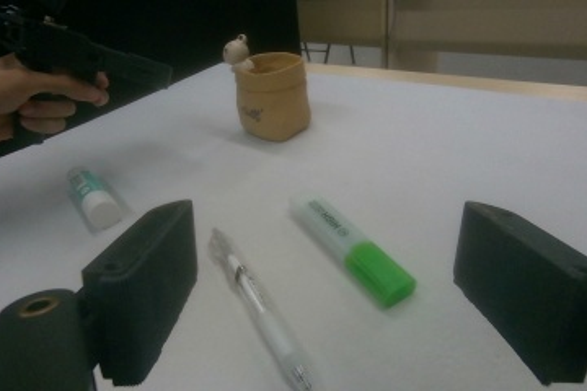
> will need to grip the green highlighter near [370, 264], how wide is it
(Unit: mm)
22 mm
> How far away from the viewer does the pen near [287, 352] sit? (Unit: mm)
187 mm
